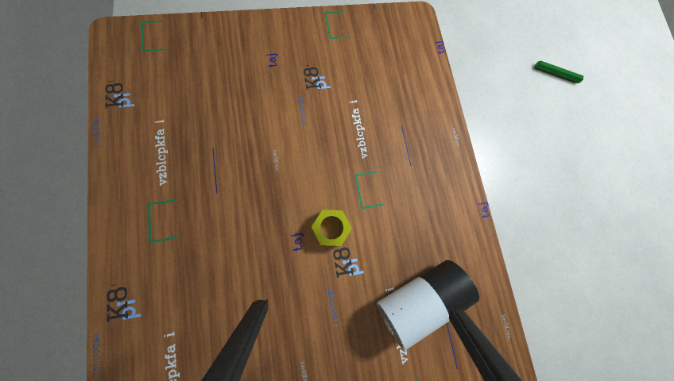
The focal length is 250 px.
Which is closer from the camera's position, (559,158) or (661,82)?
(559,158)

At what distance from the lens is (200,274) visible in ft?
0.593

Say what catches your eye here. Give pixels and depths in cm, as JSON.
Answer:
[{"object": "battery", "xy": [427, 302], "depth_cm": 16.2}, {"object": "nut", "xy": [343, 221], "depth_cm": 18.5}]

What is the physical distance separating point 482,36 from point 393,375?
31.1cm

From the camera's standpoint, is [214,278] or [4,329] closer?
[214,278]

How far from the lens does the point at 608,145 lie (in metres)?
0.239

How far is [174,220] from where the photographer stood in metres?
0.186

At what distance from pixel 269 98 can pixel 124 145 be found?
0.381 ft

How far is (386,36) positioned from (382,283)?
0.221 metres

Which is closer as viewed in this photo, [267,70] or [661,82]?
[267,70]

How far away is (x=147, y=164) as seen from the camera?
0.192m

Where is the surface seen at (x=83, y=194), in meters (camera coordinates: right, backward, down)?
(-0.897, -0.895, 0.015)

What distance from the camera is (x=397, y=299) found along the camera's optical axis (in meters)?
0.168

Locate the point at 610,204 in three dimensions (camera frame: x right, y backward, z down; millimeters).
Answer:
(245, -227, 12)

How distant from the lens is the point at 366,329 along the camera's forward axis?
0.185 metres

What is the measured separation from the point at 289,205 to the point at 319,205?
0.023 metres

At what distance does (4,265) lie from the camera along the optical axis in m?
0.829

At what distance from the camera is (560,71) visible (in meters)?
0.242
